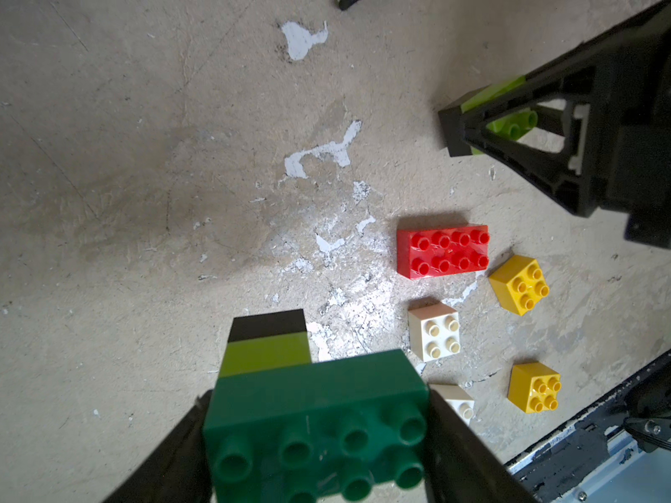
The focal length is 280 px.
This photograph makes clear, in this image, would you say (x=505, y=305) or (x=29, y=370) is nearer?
(x=29, y=370)

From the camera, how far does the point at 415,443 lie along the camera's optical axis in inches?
2.81

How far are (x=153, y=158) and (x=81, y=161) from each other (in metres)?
0.038

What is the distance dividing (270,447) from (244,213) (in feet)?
0.446

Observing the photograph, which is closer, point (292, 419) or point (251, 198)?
point (292, 419)

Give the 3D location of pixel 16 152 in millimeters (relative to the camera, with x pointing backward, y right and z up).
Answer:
(-145, -174, 50)

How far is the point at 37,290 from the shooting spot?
0.516 feet

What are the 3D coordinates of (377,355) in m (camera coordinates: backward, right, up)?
(-0.096, 0.014, -0.033)

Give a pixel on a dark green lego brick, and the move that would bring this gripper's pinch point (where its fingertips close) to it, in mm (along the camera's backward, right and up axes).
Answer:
[313, 392], offset (14, -3, 11)

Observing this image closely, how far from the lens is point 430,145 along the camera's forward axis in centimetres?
21.2

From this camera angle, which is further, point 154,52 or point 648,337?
point 648,337

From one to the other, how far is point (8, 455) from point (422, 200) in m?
0.310

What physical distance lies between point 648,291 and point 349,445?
383mm

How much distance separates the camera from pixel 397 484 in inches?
3.20

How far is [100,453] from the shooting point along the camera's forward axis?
0.590 ft

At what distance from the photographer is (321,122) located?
0.187 metres

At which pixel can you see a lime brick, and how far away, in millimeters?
(265, 359), 97 millimeters

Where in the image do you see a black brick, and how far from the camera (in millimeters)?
[267, 326], 119 millimeters

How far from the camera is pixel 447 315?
21.5 centimetres

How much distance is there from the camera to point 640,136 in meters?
0.100
